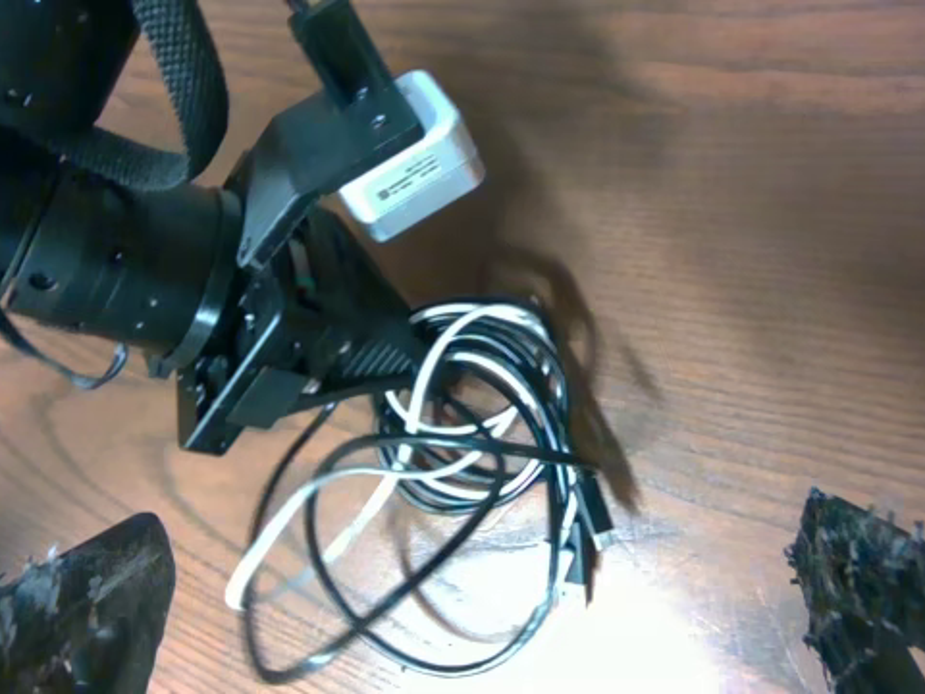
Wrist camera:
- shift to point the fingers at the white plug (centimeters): left by 1; up by 4
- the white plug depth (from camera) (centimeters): 18
